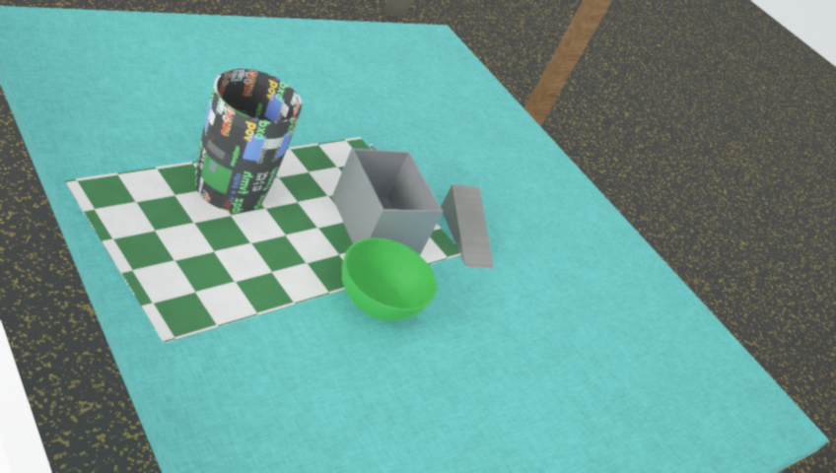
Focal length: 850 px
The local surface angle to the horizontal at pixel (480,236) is 21 degrees.
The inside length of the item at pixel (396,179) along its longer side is 11 centimeters.
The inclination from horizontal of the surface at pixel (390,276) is 46 degrees.
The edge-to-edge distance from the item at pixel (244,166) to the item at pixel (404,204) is 9 centimeters.
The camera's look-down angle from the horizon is 37 degrees.
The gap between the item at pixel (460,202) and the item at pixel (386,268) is 11 centimeters.
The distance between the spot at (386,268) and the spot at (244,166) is 21 centimeters.
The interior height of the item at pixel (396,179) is 8 centimeters.
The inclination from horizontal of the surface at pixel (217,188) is 85 degrees.
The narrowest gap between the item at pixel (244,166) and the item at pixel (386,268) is 13 centimeters.
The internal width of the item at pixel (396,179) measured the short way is 8 centimeters.
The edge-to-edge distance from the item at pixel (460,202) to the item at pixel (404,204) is 7 centimeters.
